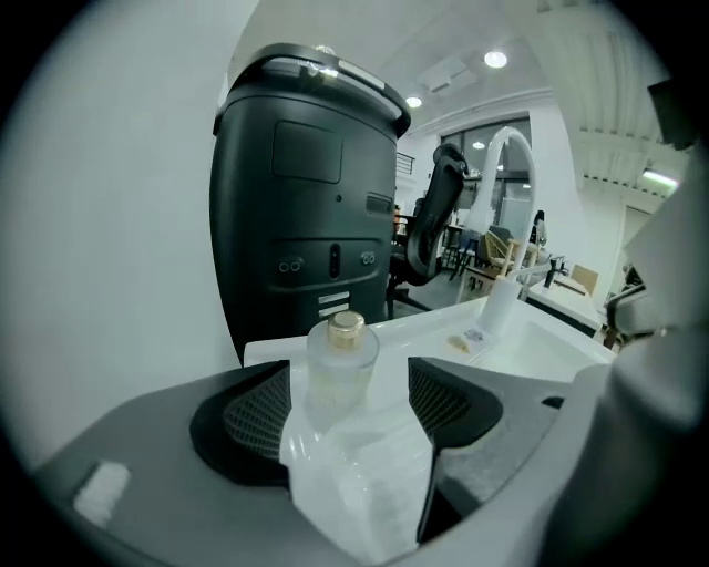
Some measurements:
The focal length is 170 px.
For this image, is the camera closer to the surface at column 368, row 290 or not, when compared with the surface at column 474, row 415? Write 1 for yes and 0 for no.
0
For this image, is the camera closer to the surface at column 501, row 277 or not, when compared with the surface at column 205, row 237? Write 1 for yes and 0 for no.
0
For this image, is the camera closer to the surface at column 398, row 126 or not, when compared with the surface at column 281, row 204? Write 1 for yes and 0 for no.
0
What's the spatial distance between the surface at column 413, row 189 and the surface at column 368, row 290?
671.2 centimetres.
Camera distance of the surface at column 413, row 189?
578.7 centimetres.
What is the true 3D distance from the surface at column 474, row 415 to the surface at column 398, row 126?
65.1 centimetres.
